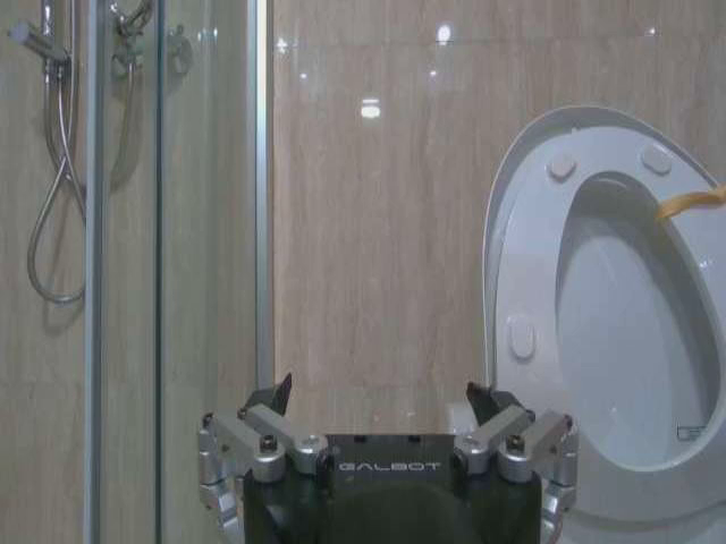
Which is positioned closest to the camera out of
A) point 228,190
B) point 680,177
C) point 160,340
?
point 160,340

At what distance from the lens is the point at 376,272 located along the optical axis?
0.77 meters

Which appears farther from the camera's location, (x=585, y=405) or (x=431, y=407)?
(x=431, y=407)

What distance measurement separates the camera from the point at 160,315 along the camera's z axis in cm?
41.0

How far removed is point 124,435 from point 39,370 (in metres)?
0.65

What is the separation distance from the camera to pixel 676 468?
405 millimetres

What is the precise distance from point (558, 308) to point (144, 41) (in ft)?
2.00

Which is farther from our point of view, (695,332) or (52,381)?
(52,381)

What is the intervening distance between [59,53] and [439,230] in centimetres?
85.4

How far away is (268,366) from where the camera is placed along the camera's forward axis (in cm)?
74.0

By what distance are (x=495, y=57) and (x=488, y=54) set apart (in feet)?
0.05

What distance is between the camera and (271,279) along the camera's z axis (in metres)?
0.77

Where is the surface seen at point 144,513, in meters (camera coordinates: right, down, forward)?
(-0.232, 0.191, 0.392)

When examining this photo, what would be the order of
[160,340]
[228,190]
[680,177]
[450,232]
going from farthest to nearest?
1. [450,232]
2. [228,190]
3. [680,177]
4. [160,340]

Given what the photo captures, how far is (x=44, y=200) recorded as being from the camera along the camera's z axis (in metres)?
0.83

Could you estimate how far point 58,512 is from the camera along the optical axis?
78.1 centimetres

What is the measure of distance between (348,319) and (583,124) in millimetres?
491

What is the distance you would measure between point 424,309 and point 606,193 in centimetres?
35.5

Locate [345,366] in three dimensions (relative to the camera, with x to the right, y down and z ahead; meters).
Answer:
(-0.034, 0.139, 0.751)

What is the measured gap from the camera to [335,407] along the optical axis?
0.74 meters

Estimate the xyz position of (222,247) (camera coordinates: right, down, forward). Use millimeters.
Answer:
(-231, -35, 611)

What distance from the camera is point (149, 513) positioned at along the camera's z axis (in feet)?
1.31

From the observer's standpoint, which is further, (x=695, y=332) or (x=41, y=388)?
(x=41, y=388)
